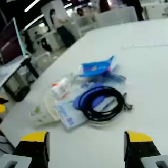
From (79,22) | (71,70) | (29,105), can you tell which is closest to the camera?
(29,105)

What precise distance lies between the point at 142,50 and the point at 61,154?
1.602 ft

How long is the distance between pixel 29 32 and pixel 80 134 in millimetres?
4731

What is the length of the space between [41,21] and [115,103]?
4.629m

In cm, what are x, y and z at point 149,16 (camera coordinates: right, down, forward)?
(176.9, -182.6, 222.8)

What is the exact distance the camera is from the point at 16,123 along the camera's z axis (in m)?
0.369

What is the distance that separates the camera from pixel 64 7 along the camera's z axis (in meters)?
3.295

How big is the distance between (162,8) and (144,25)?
270.4cm

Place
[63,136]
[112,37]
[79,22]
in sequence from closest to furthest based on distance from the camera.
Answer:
[63,136]
[112,37]
[79,22]

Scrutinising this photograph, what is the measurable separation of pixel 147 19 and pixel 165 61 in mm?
2973

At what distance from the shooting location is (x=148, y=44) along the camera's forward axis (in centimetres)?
45.3

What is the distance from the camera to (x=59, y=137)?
0.262 meters

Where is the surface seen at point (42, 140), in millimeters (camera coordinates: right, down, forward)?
(-36, 50, 84)

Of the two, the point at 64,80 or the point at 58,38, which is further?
the point at 58,38

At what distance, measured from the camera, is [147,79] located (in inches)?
11.66

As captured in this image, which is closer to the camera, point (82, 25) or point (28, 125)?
point (28, 125)

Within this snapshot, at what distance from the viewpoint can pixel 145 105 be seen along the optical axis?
237 millimetres

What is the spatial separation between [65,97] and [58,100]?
0.029m

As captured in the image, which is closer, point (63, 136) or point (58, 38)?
point (63, 136)

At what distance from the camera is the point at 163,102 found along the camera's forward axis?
218 mm

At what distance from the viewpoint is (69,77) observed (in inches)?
19.16

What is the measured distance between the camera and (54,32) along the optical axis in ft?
11.957

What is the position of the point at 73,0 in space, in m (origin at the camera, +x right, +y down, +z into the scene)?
(-0.327, -2.755, 2.952)
